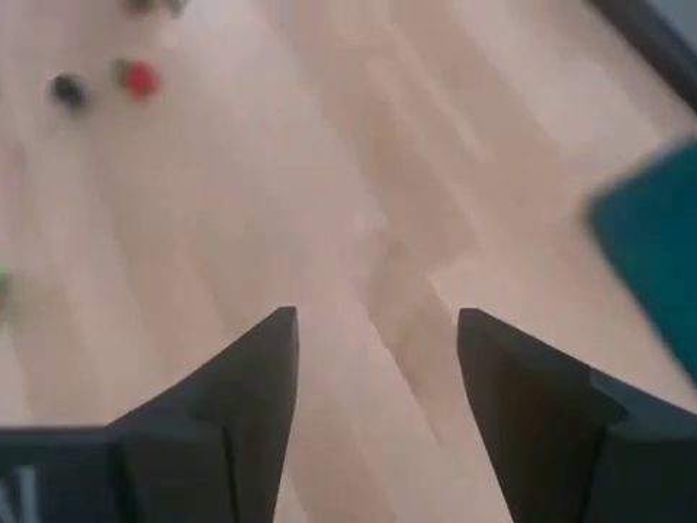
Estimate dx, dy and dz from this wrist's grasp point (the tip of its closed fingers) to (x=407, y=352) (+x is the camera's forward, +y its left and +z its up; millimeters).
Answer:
(207, -31, -42)

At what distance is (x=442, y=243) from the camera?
339 millimetres

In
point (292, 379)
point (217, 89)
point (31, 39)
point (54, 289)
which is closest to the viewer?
point (292, 379)

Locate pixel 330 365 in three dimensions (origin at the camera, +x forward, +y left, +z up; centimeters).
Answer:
(31.5, 1.2, -6.9)

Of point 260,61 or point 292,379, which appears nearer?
point 292,379

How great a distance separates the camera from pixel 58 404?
314 mm

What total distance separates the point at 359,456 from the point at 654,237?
24.3 cm

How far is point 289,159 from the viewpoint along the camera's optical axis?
1.200 ft

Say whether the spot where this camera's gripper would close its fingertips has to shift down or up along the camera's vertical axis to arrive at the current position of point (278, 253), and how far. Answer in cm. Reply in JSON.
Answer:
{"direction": "up", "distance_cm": 2.4}

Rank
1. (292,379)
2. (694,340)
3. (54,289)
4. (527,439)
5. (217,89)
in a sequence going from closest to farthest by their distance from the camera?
(527,439) → (292,379) → (694,340) → (54,289) → (217,89)

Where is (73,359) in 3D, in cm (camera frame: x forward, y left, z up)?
(32.3, 19.2, -6.8)

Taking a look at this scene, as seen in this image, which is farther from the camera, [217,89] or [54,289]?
[217,89]

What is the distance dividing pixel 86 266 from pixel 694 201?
43.1cm

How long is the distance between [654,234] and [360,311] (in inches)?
8.04

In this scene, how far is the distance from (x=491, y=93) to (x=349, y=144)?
120 mm

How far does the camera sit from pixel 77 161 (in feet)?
1.227

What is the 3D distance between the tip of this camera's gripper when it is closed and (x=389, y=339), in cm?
21.3

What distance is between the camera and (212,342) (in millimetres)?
323

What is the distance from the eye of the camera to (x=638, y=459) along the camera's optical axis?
0.050m

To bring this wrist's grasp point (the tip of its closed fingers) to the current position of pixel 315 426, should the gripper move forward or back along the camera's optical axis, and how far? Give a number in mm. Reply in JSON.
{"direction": "forward", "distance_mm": 194}

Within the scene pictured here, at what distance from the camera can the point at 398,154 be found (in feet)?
1.191

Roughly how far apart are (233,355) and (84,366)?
29.5cm

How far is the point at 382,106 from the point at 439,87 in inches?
1.90

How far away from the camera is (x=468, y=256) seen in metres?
0.335

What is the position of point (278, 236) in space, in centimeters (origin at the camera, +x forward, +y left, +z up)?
(34.6, 5.2, 1.9)

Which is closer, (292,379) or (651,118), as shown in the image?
(292,379)

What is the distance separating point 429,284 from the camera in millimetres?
330
